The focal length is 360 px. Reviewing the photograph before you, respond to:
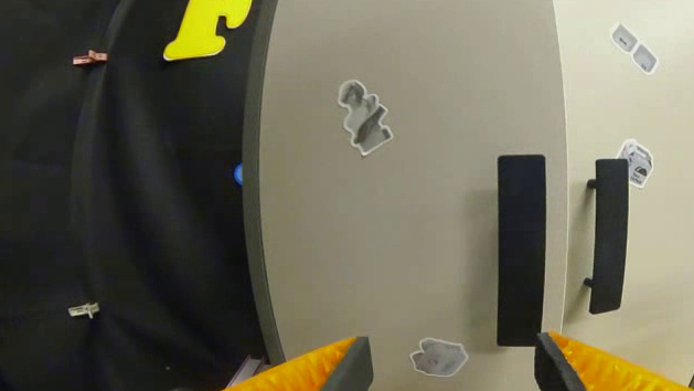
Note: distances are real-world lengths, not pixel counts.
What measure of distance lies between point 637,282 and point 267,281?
1.130ft

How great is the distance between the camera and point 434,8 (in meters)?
0.22

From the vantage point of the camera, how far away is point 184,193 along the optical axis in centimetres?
82.1

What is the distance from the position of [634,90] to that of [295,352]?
43.1 centimetres

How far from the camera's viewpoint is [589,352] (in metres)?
0.10

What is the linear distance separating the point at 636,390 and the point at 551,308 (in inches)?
4.73

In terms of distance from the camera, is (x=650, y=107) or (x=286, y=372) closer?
(x=286, y=372)

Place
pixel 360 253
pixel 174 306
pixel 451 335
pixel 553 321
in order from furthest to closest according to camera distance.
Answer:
pixel 174 306 > pixel 360 253 > pixel 451 335 > pixel 553 321

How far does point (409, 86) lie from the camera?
23.1 cm

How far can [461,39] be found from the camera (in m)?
0.21

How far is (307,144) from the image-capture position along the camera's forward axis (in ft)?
0.92

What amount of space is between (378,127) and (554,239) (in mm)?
146

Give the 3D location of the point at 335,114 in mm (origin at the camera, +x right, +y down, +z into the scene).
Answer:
(-10, -70, 265)

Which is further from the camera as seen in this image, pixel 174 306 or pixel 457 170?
pixel 174 306

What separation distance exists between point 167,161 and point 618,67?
91.6cm

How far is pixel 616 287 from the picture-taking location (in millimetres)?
188

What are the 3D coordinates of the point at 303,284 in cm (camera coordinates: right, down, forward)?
(-4.0, 8.5, 29.3)

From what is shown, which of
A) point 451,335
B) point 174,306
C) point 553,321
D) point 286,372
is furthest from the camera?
point 174,306

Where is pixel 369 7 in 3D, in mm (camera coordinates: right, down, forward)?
(8, -170, 248)

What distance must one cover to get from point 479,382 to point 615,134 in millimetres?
258

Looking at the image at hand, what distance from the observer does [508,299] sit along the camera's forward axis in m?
0.19

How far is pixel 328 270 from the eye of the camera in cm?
27.8

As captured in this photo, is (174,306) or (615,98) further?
(174,306)
